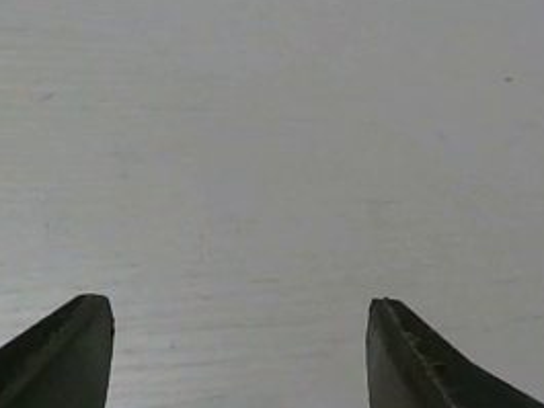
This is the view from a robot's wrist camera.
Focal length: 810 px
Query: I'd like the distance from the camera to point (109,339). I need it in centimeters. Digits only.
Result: 14.6
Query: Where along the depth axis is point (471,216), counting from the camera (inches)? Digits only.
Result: 11.4
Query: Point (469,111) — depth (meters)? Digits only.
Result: 0.314
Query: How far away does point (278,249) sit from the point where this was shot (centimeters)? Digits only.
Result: 25.0
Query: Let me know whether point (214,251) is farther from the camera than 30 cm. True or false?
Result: False.
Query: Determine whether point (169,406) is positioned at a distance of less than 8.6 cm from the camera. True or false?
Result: False.
